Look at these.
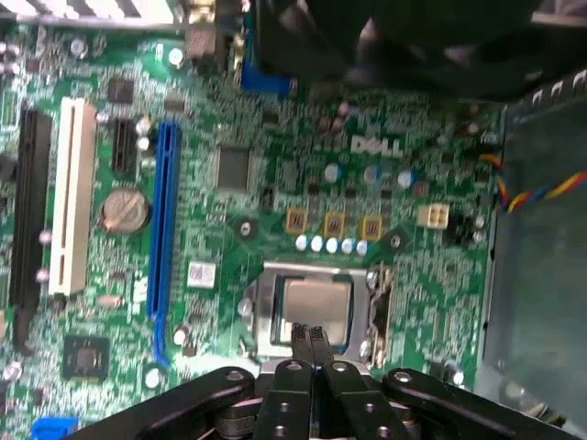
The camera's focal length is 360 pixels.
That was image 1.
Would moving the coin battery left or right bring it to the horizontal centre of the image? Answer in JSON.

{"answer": "right"}

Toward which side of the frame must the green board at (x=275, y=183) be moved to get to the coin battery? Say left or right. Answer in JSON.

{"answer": "left"}

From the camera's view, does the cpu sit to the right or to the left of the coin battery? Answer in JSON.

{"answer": "right"}

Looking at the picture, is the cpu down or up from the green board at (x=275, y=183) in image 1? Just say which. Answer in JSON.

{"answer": "down"}

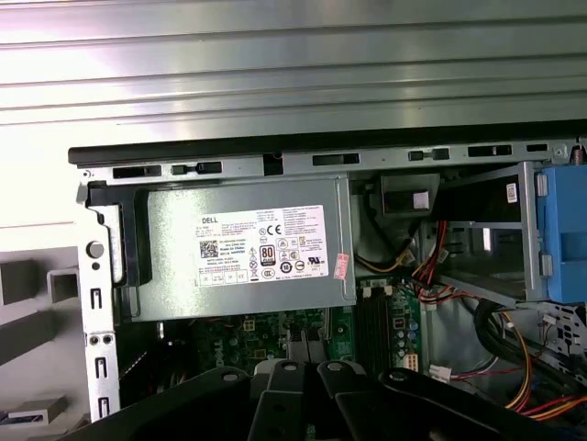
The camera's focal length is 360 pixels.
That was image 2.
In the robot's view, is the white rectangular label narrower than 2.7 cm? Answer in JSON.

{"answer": false}

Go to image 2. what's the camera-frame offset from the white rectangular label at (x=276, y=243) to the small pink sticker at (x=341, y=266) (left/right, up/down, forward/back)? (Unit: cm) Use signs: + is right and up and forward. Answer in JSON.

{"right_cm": 3.9, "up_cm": -1.4, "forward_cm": 0.2}

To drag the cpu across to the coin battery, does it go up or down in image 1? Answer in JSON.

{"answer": "up"}

